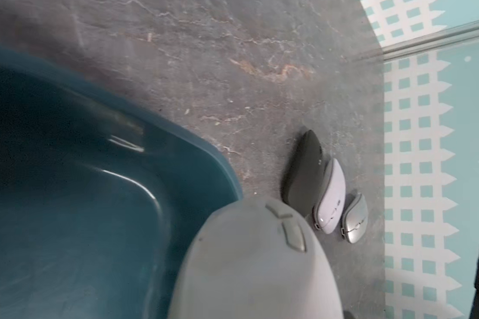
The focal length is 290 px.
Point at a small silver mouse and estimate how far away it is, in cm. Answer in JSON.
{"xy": [353, 218], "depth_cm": 48.7}
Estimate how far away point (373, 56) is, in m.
0.723
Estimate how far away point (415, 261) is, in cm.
75.0
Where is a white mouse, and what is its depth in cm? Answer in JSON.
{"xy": [328, 211], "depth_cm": 39.3}
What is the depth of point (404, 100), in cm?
85.0
